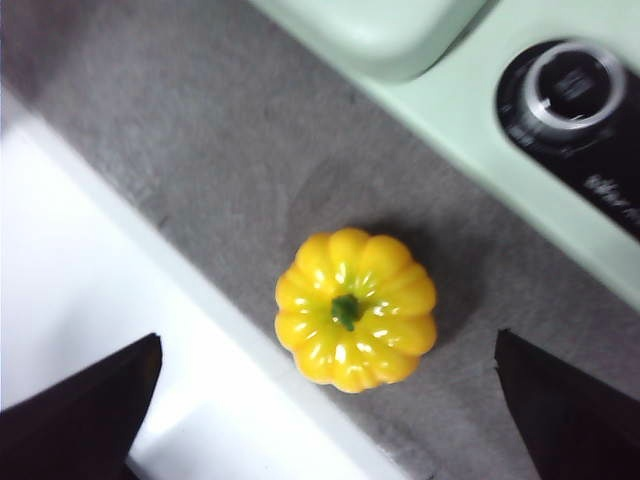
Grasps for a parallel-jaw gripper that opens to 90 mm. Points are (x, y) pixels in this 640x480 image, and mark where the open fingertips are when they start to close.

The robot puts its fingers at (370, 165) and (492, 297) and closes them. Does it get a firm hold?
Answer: No

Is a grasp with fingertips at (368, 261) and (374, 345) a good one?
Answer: No

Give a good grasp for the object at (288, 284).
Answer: [[308, 230], [410, 378]]

